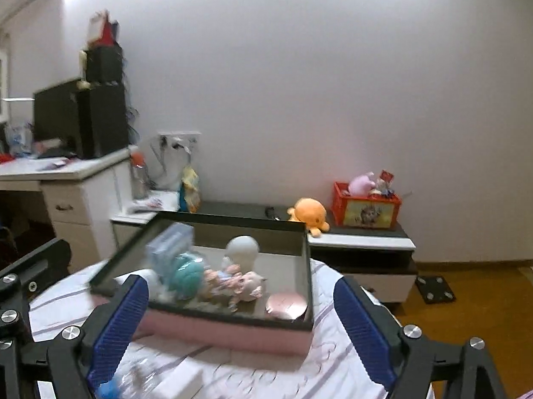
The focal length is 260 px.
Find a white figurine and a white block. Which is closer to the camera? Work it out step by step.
White figurine: pixel (243, 249), depth ~ 36.2 cm
White block: pixel (178, 383), depth ~ 19.8 cm
Comparison: 19.8 < 36.2
Closer: white block
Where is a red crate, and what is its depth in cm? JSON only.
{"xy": [366, 209], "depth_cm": 114.1}
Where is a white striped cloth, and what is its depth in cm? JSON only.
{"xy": [286, 385], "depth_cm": 22.5}
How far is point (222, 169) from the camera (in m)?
1.408
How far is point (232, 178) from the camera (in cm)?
141.9
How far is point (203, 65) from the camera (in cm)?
120.1
